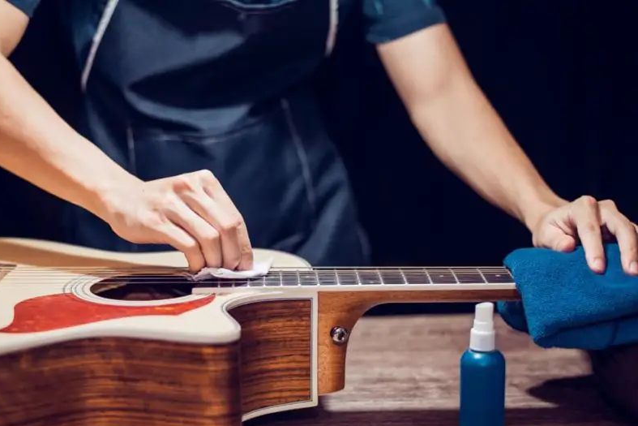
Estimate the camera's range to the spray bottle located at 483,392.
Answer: 106.6 centimetres or so.
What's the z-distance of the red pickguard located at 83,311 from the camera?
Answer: That's 109.8 centimetres.
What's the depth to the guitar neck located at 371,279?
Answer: I'd estimate 117.9 centimetres.
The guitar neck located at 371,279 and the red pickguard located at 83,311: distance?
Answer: 28.3 centimetres
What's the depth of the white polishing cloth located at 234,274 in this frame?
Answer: 118.5 centimetres, roughly.
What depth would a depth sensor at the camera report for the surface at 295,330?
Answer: Approximately 116.3 centimetres.
